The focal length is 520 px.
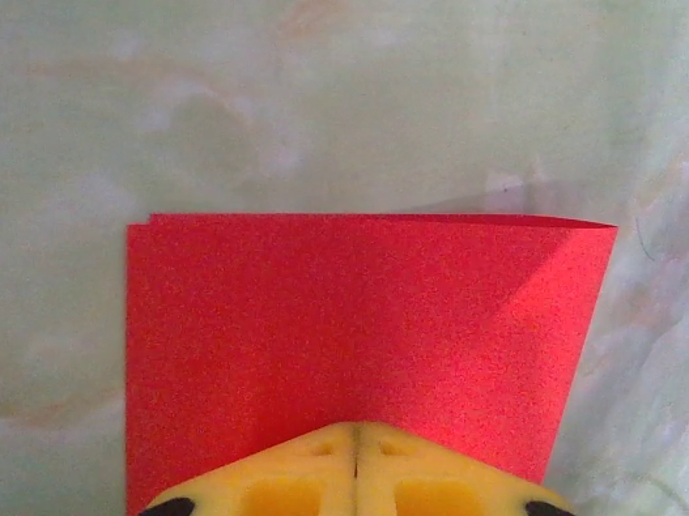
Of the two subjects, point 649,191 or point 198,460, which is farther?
point 649,191

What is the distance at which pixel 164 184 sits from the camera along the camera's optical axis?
0.06 metres

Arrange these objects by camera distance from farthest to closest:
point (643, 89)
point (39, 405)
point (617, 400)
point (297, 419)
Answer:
point (617, 400) → point (643, 89) → point (297, 419) → point (39, 405)

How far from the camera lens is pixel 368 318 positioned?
87 millimetres

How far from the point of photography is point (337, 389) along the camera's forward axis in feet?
0.29

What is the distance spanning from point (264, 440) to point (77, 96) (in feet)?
0.18

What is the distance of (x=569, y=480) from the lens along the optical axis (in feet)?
0.52

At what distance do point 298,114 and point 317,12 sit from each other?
0.01 m

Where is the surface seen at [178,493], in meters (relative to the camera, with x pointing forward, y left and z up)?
(0.067, 0.022, -0.031)

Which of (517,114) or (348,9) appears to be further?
(517,114)

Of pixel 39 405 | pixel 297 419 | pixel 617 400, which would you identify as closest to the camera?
pixel 39 405

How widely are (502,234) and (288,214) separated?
47 mm

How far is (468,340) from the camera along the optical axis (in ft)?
0.34

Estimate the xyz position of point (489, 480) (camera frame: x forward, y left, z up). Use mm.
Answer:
(69, -20, -30)

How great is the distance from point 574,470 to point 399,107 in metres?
0.14

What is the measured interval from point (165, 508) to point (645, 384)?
0.557ft

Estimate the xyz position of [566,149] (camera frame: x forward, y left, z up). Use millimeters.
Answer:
(111, -49, 24)

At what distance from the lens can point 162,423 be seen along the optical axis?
0.234 ft

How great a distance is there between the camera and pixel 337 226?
78 mm

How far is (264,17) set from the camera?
0.212 feet

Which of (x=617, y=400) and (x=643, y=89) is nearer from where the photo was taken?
(x=643, y=89)

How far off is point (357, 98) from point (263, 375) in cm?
4.4

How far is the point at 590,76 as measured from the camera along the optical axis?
0.358 ft
